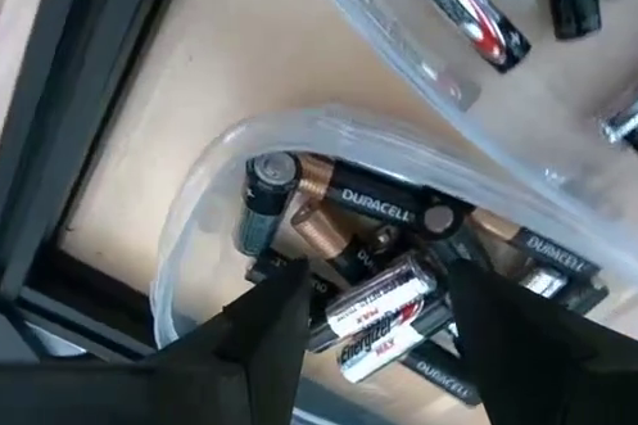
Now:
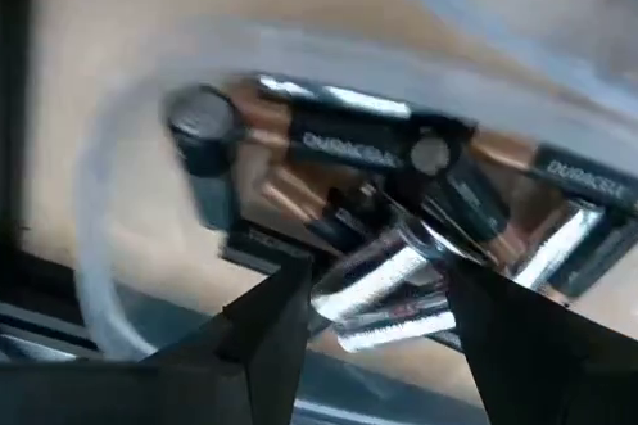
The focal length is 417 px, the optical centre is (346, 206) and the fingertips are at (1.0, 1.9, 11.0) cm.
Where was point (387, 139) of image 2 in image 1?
[407, 202]
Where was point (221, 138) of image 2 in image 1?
[284, 185]
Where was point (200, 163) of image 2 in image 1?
[263, 204]
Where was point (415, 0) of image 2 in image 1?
[437, 113]
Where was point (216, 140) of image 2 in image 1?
[280, 187]
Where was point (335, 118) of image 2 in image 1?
[370, 182]
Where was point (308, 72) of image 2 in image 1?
[364, 157]
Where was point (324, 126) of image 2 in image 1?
[361, 186]
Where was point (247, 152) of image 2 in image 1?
[295, 198]
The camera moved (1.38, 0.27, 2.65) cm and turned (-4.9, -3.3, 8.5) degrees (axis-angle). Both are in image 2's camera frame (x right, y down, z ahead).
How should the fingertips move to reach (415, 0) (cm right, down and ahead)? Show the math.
In image 1: (437, 113)
Lens distortion: small
With the camera's turn undone = (437, 113) rotated by (4.9, 3.3, -8.5) degrees = (447, 58)
Shift in y = 58 - 0 = 58 px
Pixels from centre = 58 - 206 = -148 px
Depth = (focal length * move down - pixels from centre * move ahead) / shift = (417 * 0.27 - (-148) * 2.65) / 58 = (112.59 - (-392.2)) / 58 = 504.79 / 58 = 8.7 cm
Right of the camera = (x - centre x) * depth / focal length = (415 - 346) * 8.7 / 417 = 1.4 cm
Down from the camera = (y - centre y) * depth / focal length = (0 - 206) * 8.7 / 417 = -4.3 cm
Offset = (right, down, depth) - fingertips = (1.4, -4.3, 8.7) - (1.0, 1.9, 11.0) = (0.4, -6.2, -2.3) cm
Between the fingers? no
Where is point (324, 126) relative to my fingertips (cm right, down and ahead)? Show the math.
In image 1: (361, 186)
Lens distortion: small
With the camera's turn undone = (361, 186) rotated by (4.9, 3.3, -8.5) degrees = (379, 146)
Shift in x = 379 - 324 = 55 px
Pixels from centre = 379 - 346 = 33 px
Depth = (focal length * move right - pixels from centre * move ahead) / shift = (417 * 1.38 - 33 * 2.65) / 55 = (575.46 - 87.45) / 55 = 488.01 / 55 = 8.9 cm
Right of the camera = (x - centre x) * depth / focal length = (324 - 346) * 8.9 / 417 = -0.5 cm
Down from the camera = (y - centre y) * depth / focal length = (126 - 206) * 8.9 / 417 = -1.7 cm
Offset = (right, down, depth) - fingertips = (-0.5, -1.7, 8.9) - (1.0, 1.9, 11.0) = (-1.5, -3.6, -2.1) cm
Between the fingers? no
